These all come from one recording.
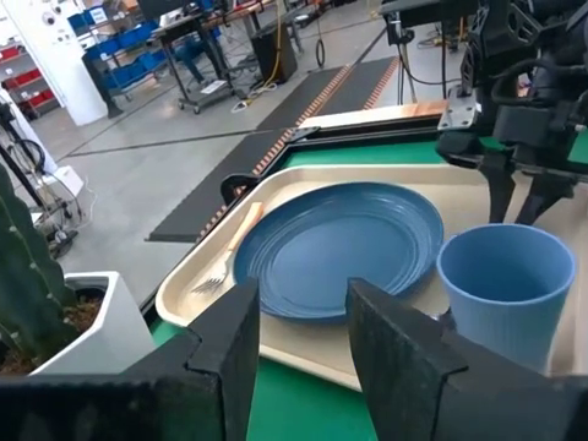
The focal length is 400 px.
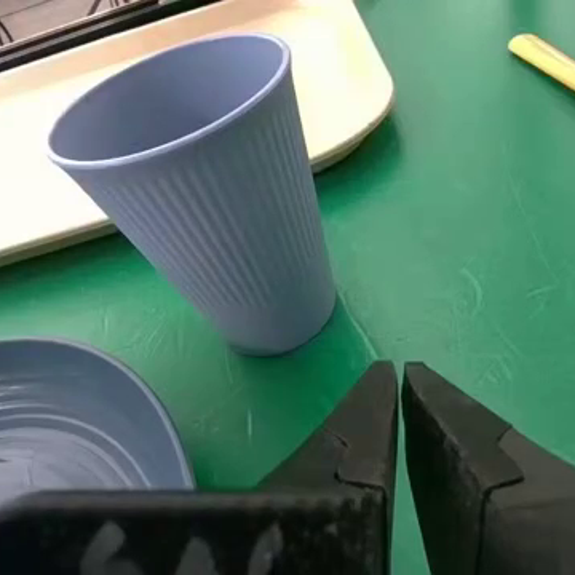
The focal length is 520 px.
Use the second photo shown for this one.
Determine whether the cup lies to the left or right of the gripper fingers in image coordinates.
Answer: Left.
